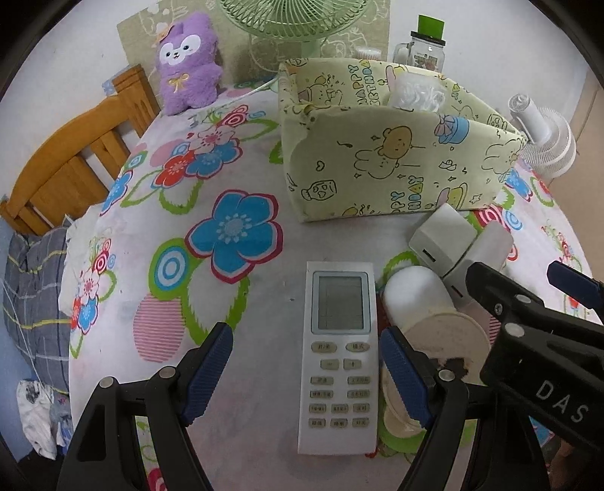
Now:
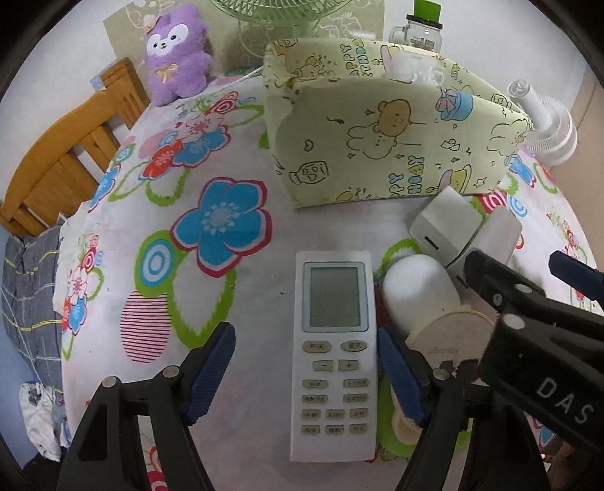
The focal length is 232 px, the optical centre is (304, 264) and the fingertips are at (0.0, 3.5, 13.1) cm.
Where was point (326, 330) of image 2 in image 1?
[333, 332]
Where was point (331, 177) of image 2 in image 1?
[338, 194]
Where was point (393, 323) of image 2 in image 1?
[394, 326]
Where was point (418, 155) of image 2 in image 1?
[418, 175]
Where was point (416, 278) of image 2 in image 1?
[414, 287]
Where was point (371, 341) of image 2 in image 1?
[373, 342]
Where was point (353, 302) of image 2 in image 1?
[357, 307]
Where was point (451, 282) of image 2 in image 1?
[446, 291]
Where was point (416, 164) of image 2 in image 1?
[416, 183]
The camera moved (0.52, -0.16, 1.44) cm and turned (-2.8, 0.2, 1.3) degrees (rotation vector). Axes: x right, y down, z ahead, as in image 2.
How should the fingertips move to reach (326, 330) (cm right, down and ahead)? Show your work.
In image 1: (333, 332)
Lens distortion: too large to triangulate
Depth ≈ 11.6 cm
Right of the camera = (x - centre x) * depth / focal length = (326 - 304) * 11.6 / 232 = 1.1 cm
Down from the camera = (y - centre y) * depth / focal length = (330 - 264) * 11.6 / 232 = 3.3 cm
From the fingertips = (right, down, depth) - fingertips = (1.1, 3.3, 11.6) - (0.0, 3.5, 13.1) = (1.1, -0.2, -1.5) cm
If I closed now, would that point be between the fingertips? yes
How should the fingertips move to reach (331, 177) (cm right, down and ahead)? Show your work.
In image 1: (338, 194)
Lens distortion: small
Without the rotation = (338, 194) rotated by (2.8, -0.2, -1.3) degrees = (336, 181)
Disparity in x = 336 - 331 = 5 px, too small to triangulate
Depth ≈ 13.9 cm
Right of the camera ≈ 1.7 cm
Down from the camera ≈ -5.5 cm
From the fingertips = (right, down, depth) - fingertips = (1.7, -5.5, 13.9) - (0.0, 3.5, 13.1) = (1.7, -9.0, 0.8) cm
If I closed now, would that point be between the fingertips? no
